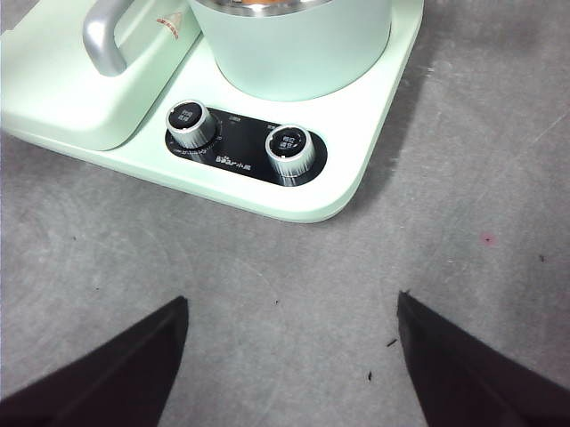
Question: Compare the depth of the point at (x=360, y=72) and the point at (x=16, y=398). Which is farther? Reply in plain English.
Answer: Between the point at (x=360, y=72) and the point at (x=16, y=398), the object deeper in the scene is the point at (x=360, y=72).

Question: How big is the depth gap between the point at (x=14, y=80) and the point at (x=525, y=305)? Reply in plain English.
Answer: With the point at (x=525, y=305) set to zero depth, the point at (x=14, y=80) sits at 6.1 centimeters.

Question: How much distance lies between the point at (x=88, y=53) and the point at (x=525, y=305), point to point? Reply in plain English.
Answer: The 3D distance between the point at (x=88, y=53) and the point at (x=525, y=305) comes to 36.6 centimeters.

